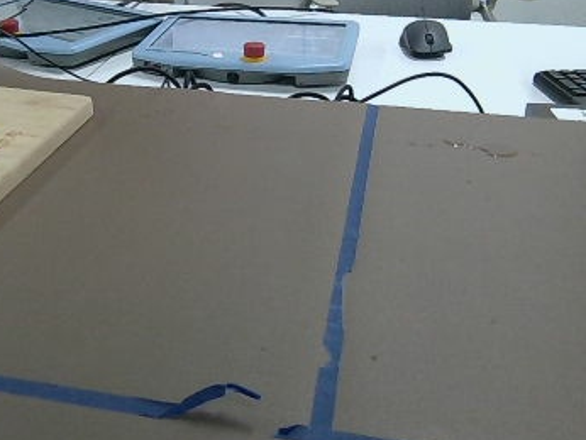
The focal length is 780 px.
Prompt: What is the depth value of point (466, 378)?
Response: 39.1 cm

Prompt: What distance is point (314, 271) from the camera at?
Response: 46.4 cm

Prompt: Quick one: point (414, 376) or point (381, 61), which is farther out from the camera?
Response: point (381, 61)

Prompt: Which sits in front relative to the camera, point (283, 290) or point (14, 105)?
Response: point (283, 290)

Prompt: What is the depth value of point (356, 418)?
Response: 36.3 cm

